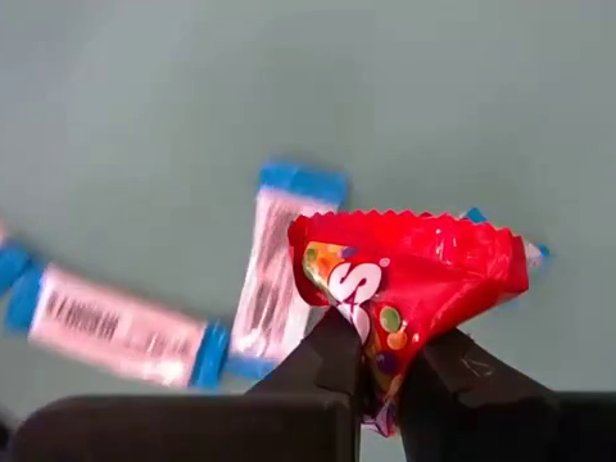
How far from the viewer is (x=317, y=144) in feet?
0.547

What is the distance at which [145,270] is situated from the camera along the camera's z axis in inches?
7.50

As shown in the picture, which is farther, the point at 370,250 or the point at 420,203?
the point at 420,203

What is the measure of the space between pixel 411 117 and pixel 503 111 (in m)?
0.035

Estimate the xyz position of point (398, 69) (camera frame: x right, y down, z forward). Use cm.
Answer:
(3.5, -6.1, 15.6)

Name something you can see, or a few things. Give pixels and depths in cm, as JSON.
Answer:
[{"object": "red candy packet", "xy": [404, 277], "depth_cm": 8.1}]

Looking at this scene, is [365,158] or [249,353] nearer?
[365,158]

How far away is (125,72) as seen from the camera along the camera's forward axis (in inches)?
6.63

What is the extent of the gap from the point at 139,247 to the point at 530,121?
0.171 m

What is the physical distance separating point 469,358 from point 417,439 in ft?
0.057

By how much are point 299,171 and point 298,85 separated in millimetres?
33

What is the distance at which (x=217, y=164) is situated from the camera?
0.571ft

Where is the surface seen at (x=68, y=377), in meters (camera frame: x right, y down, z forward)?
(-0.116, 0.072, 0.209)

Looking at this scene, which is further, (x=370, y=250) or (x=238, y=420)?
(x=370, y=250)

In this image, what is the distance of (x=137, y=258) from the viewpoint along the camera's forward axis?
0.190 meters

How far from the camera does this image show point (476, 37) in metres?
0.150

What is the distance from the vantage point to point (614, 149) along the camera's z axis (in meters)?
0.154

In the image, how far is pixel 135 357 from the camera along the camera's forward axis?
0.199m
